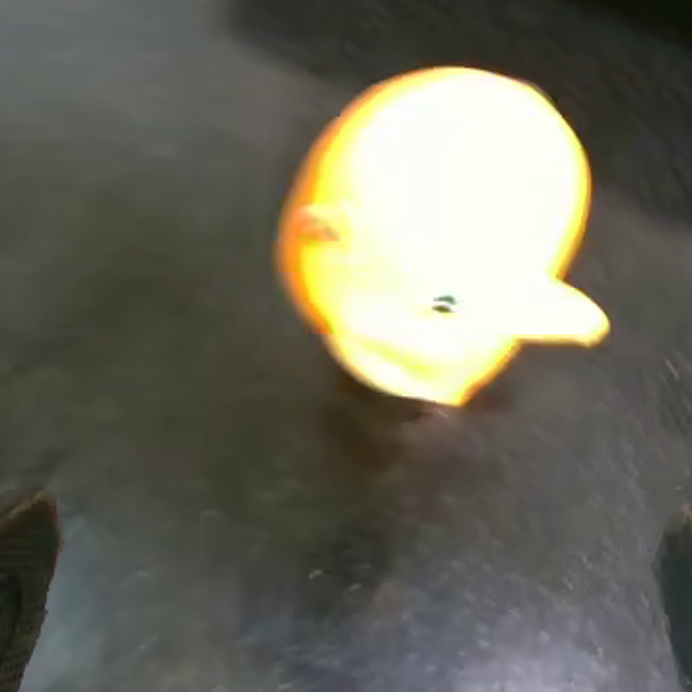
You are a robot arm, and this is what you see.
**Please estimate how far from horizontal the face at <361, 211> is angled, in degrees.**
32

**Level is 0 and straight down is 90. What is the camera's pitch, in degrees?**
69

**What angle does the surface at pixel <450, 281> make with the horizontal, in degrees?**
42

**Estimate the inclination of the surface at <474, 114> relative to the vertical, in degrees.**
74

